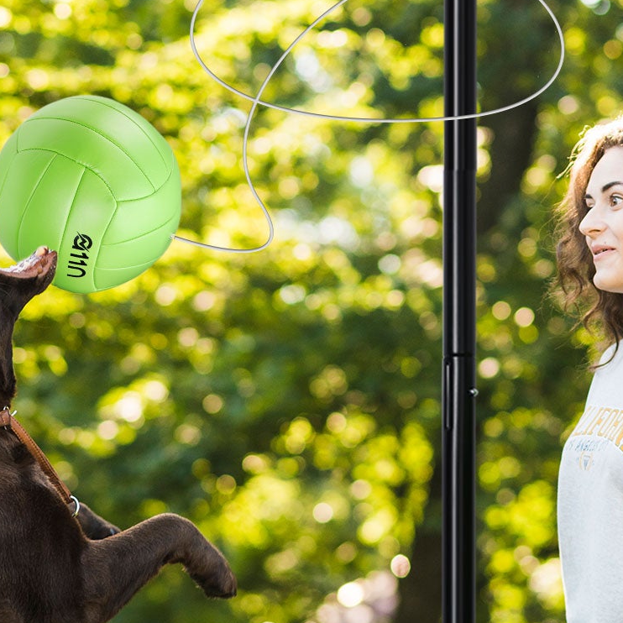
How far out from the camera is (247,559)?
12050 millimetres

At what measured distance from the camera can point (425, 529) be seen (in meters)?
10.2

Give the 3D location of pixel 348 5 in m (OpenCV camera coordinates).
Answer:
(0.23, -1.98, 9.88)

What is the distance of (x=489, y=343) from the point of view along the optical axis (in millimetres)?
9754

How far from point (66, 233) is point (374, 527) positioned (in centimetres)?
969

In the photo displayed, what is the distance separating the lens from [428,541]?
10.3 meters

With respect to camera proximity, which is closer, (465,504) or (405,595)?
(465,504)

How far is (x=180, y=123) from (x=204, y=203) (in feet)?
2.08

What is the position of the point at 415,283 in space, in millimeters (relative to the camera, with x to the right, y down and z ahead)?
(725, -194, 10539)

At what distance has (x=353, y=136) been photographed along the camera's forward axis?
1066cm

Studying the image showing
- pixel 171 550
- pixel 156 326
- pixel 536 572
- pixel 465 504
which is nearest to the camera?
pixel 465 504

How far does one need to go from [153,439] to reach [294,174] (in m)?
2.12

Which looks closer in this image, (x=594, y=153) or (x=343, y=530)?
(x=594, y=153)

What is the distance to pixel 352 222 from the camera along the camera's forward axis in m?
12.8

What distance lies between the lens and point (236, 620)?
1186cm

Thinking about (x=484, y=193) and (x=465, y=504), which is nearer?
(x=465, y=504)

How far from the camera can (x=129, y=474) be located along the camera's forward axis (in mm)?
9880

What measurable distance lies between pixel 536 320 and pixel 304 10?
2.42m

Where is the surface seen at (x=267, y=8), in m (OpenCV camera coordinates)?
(-0.28, -1.93, 9.74)

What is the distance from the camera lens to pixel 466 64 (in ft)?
8.90

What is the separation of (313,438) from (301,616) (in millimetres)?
2039

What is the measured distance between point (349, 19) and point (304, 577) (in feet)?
15.6

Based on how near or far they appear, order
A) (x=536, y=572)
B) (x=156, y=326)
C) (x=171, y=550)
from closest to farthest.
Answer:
(x=171, y=550), (x=156, y=326), (x=536, y=572)
